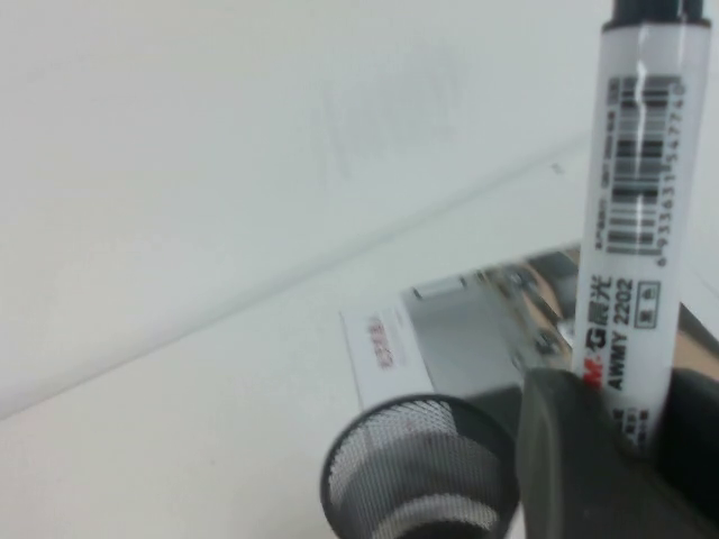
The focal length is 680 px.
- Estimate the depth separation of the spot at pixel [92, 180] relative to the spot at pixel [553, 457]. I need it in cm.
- Roughly 47.3 cm.
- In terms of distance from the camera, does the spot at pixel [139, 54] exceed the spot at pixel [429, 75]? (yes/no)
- No.
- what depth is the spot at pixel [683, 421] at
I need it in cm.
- Depth: 10.1 cm.
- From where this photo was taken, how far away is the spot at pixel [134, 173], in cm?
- The spot at pixel [134, 173] sits about 57.5 cm away.
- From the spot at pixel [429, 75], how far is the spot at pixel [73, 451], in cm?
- I'd say 46.7 cm.
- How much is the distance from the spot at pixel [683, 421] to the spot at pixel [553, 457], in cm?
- It's about 2.5 cm.
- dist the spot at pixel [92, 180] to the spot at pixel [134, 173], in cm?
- 3.3 cm
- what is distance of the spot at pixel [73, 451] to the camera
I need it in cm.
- 59.0 cm from the camera.
